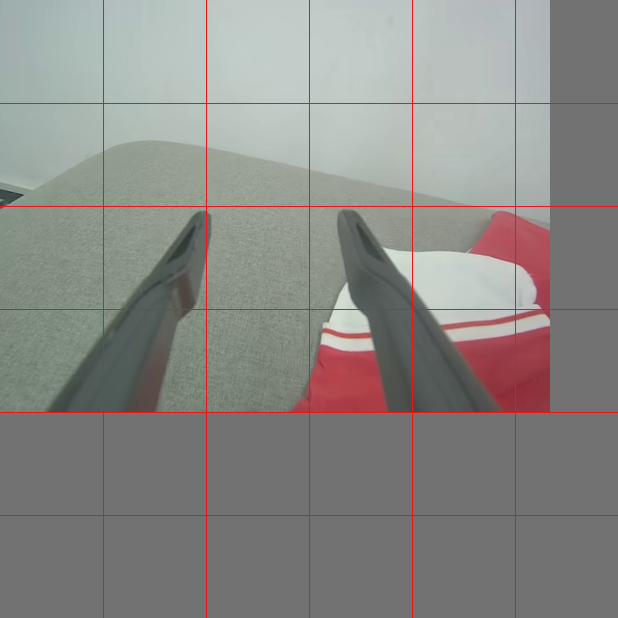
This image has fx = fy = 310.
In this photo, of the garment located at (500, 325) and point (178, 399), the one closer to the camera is point (178, 399).
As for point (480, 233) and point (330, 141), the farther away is point (330, 141).
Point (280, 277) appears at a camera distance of 26.6 cm.
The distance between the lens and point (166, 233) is 29.6 cm.
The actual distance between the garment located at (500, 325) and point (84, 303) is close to 30.0 cm.
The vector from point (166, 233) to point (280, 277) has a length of 11.9 cm.
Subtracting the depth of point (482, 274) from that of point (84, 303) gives -3.5 cm.
